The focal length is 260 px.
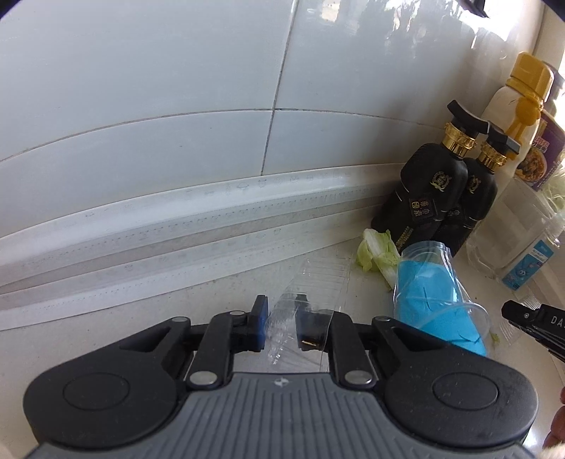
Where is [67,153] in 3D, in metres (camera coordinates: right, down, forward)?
(-0.110, -0.044, 0.093)

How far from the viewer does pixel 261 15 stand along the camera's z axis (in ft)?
0.308

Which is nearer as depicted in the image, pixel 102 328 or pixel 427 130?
pixel 102 328

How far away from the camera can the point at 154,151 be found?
0.403 ft

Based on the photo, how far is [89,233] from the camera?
0.119 meters

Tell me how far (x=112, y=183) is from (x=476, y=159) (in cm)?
28.4

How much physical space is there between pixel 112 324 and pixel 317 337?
13.3 centimetres

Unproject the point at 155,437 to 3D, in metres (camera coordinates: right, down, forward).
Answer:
(-0.027, 0.043, 0.039)

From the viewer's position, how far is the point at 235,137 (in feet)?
0.470

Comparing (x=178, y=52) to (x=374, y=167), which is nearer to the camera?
(x=178, y=52)

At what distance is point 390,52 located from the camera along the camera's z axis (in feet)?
0.462

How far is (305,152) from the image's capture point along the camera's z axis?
179 millimetres

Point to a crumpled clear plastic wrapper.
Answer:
(314,279)

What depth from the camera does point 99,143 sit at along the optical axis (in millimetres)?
102

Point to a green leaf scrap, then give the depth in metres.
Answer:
[375,252], 0.205 metres

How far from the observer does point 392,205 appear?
0.221 meters

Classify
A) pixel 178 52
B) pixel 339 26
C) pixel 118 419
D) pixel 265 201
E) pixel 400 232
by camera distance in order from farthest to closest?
pixel 400 232 > pixel 265 201 > pixel 339 26 > pixel 178 52 > pixel 118 419

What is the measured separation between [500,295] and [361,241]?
0.761 ft

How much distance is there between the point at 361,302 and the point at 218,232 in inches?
4.64
